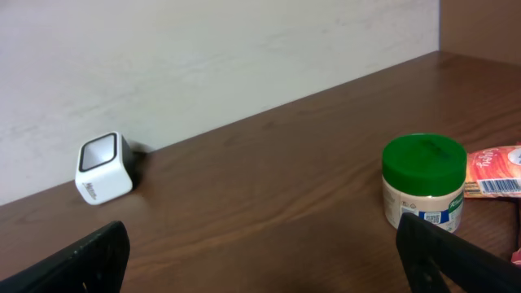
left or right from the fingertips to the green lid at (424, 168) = right
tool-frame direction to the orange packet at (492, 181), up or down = down
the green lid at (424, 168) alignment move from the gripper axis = right by 13.9 cm, down by 3.8 cm
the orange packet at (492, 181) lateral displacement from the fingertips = right by 22.4 cm
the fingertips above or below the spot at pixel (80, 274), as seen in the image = above
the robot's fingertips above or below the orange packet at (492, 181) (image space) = below
